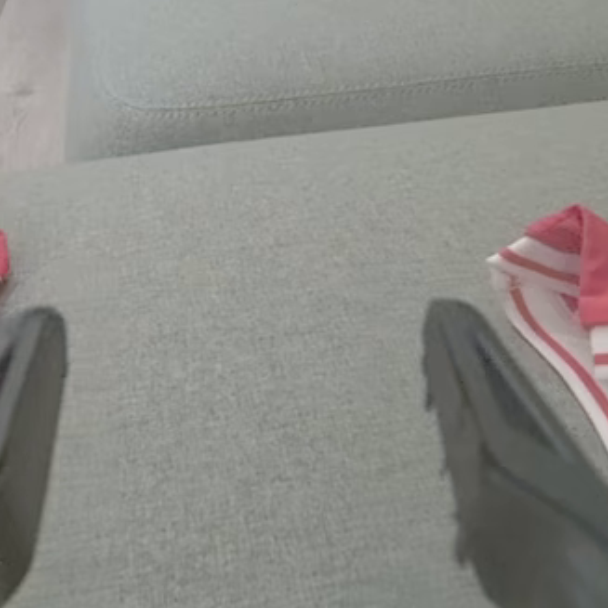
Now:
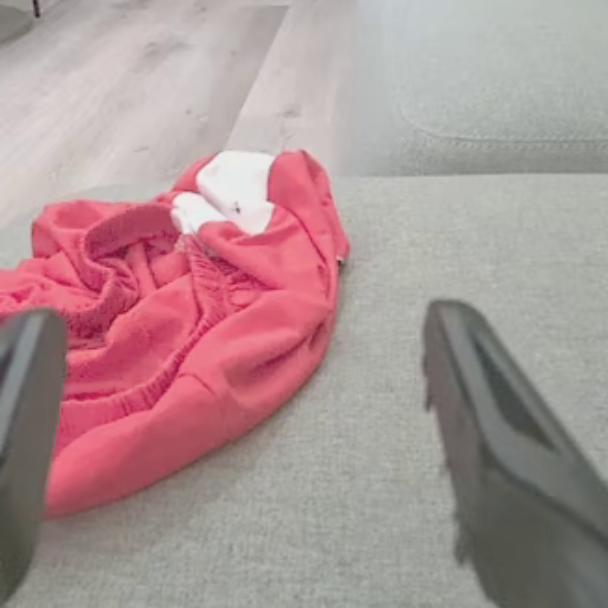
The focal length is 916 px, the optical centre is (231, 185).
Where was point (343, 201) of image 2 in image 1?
[11, 203]
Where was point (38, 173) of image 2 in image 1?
out of view
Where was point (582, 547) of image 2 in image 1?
on the gripper
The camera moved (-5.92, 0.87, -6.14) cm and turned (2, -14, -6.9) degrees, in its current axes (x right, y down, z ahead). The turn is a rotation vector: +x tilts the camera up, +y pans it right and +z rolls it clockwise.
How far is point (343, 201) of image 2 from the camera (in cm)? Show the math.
In image 1: (11, 203)
Lens distortion: small
Without the rotation = (11, 203) rotated by (-2, 14, 6.9) degrees = (236, 222)
Parallax in x = 236 - 343 = -107 px
Pixels from centre = 236 - 231 = 5 px
Depth = (focal length * move right - pixels from centre * move ahead) / parallax = (916 * (-5.92) - 5 * (-6.14)) / (-107) = (-5422.72 - (-30.7)) / (-107) = -5392.02 / (-107) = 50.4 cm
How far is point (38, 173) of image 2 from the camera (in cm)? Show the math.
In image 1: out of view, so can't triangulate
Depth: about 152.8 cm
